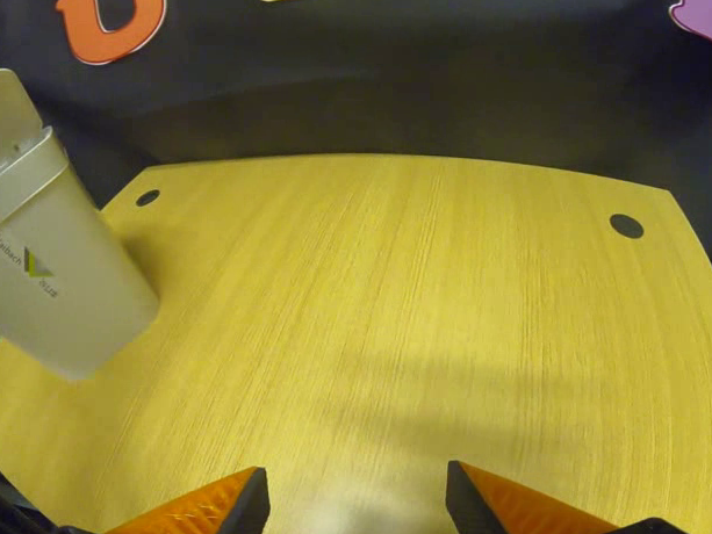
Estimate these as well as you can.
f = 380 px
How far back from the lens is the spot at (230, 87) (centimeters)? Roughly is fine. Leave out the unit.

54

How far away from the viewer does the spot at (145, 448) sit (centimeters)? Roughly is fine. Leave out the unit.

31

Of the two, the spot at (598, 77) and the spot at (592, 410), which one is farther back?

spot at (598, 77)

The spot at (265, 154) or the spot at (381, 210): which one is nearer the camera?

spot at (381, 210)

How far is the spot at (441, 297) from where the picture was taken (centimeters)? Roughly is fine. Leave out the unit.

40

